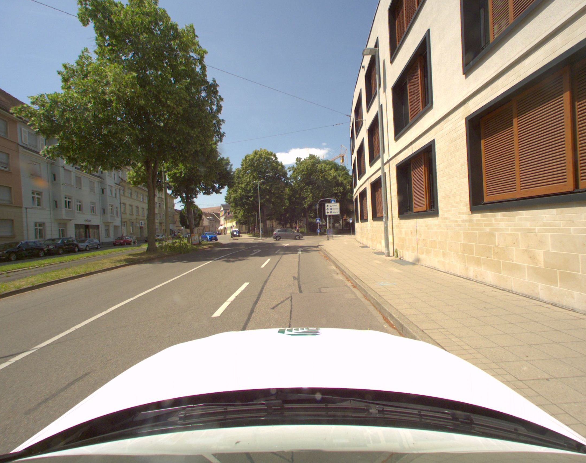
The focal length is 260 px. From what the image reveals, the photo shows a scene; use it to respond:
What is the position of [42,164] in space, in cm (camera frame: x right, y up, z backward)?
(-2816, 740, -2961)

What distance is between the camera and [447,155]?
6.56 m

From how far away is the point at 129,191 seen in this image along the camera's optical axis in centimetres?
5488

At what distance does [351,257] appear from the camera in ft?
37.7

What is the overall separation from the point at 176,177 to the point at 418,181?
67.8 feet

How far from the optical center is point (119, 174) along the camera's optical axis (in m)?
50.0

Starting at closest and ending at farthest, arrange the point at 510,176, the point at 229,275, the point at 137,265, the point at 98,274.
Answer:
the point at 510,176 < the point at 229,275 < the point at 98,274 < the point at 137,265

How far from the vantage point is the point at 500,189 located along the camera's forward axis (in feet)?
16.9

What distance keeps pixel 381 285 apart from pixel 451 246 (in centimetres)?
236

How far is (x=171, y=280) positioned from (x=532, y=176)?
28.5 ft

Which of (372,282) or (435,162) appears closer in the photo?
(372,282)

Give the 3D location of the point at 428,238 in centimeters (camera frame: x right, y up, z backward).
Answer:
(409, -21, -783)

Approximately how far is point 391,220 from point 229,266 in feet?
23.3

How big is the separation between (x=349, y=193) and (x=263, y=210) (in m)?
27.1

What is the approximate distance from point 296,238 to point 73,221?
29.7 meters

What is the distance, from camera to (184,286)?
686cm

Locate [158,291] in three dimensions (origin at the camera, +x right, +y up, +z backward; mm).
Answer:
(-3247, -1422, -6372)

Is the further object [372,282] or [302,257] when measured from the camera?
[302,257]

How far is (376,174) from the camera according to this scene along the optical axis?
43.0 feet

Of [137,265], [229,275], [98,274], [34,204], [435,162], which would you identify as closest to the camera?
[435,162]

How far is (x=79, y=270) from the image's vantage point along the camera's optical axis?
31.7ft

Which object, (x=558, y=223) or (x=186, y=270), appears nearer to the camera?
(x=558, y=223)

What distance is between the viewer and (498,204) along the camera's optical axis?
16.1ft
